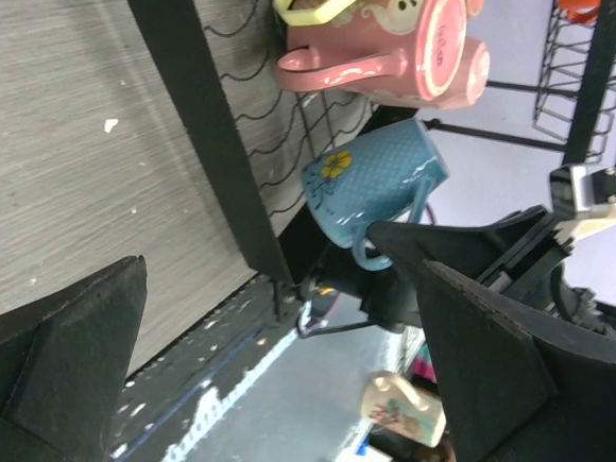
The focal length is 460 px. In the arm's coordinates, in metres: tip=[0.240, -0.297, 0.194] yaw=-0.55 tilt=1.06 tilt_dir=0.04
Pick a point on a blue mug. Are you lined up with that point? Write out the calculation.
Blue mug: at (371, 180)
Going straight down, the gripper lands at: (6, 177)
Error right in the image: about 0.215 m
Error up in the image: about -0.037 m
Image right, in the arm's axes = (cos(yaw), sin(yaw)) = (cos(-0.55), sin(-0.55)) = (0.853, -0.523)
Image up, in the arm's axes = (-sin(yaw), cos(yaw)) = (0.523, 0.853)
Move = error right * image right + error up * image up = 0.215 * (0.853, -0.523) + (-0.037) * (0.523, 0.853) = (0.164, -0.144) m
Goal = tip + move = (0.240, -0.297) + (0.164, -0.144) = (0.404, -0.441) m
Distance to move = sqrt(0.164^2 + (-0.144)^2) = 0.218 m
Lined up (within 0.02 m)? 0.218 >= 0.02, so no
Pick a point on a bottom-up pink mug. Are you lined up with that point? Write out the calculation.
Bottom-up pink mug: at (464, 90)
Going straight down, the gripper lands at: (6, 177)
Error right in the image: about 0.375 m
Error up in the image: about 0.019 m
Image right, in the arm's axes = (cos(yaw), sin(yaw)) = (cos(-0.55), sin(-0.55)) = (0.853, -0.523)
Image up, in the arm's axes = (-sin(yaw), cos(yaw)) = (0.523, 0.853)
Move = error right * image right + error up * image up = 0.375 * (0.853, -0.523) + 0.019 * (0.523, 0.853) = (0.330, -0.180) m
Goal = tip + move = (0.240, -0.297) + (0.330, -0.180) = (0.570, -0.477) m
Distance to move = sqrt(0.330^2 + (-0.180)^2) = 0.376 m
Lined up (within 0.02 m)? 0.376 >= 0.02, so no
